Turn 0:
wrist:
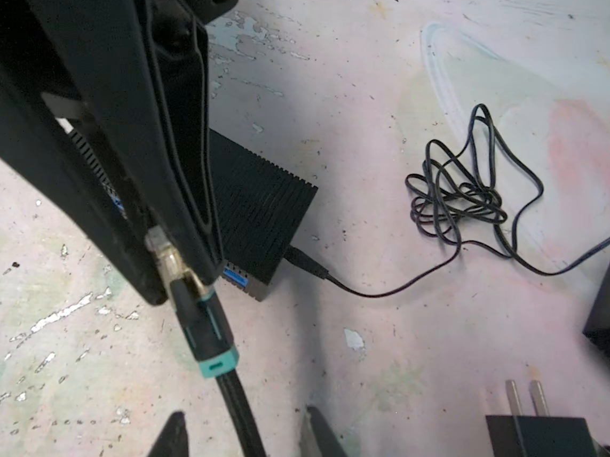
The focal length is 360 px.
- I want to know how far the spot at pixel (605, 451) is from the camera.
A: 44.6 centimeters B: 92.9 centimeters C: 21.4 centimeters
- C
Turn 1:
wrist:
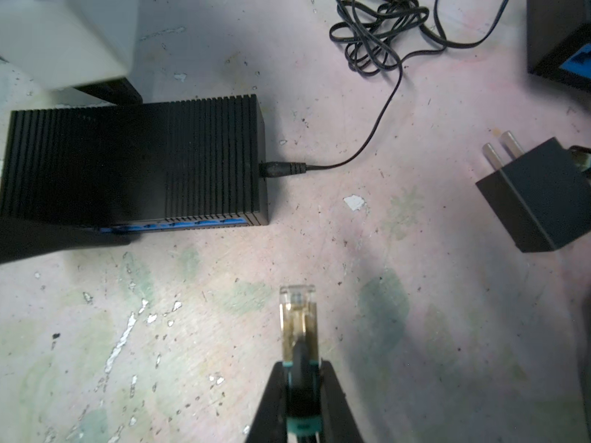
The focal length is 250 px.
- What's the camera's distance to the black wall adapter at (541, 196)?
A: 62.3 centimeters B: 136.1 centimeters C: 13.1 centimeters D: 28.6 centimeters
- C
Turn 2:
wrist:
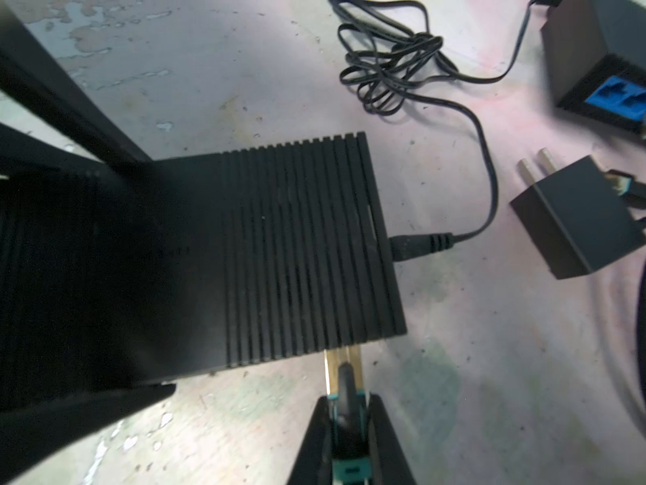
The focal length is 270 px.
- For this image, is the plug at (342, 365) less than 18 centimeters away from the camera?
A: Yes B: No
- A
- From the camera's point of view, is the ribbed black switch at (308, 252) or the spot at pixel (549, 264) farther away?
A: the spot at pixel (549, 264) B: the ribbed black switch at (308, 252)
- A
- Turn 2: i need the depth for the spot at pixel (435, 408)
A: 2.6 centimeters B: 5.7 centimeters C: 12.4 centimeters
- C
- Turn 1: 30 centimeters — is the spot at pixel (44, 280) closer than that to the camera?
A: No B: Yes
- B
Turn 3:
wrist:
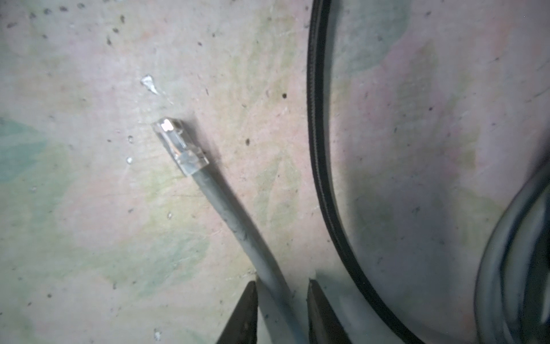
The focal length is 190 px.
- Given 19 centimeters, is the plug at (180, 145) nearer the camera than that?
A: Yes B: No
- A
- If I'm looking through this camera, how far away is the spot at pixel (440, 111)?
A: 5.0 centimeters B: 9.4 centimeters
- B
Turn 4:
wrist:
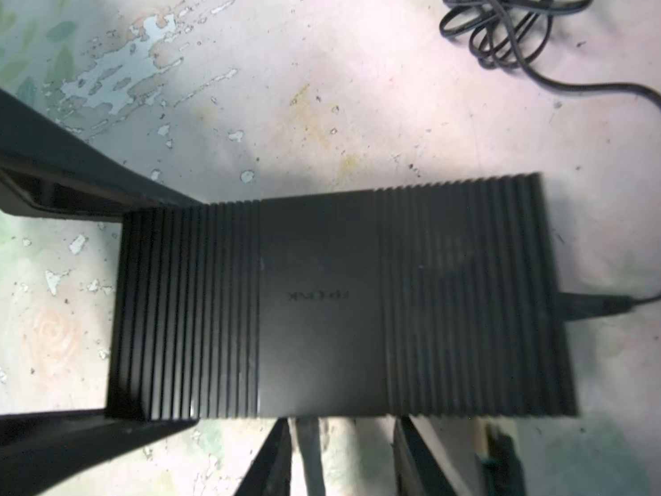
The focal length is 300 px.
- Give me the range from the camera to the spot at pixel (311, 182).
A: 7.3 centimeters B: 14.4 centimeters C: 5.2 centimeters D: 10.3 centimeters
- B
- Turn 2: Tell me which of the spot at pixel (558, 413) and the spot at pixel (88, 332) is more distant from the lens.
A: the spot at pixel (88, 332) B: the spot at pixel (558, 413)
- B
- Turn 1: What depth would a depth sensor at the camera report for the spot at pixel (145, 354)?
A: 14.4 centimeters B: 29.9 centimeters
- A
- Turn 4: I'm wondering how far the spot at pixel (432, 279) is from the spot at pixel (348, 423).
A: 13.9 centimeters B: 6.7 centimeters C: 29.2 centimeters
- B
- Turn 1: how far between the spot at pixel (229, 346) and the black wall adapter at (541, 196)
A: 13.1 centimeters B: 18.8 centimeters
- B
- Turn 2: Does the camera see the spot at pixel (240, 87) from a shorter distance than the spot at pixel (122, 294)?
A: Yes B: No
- B
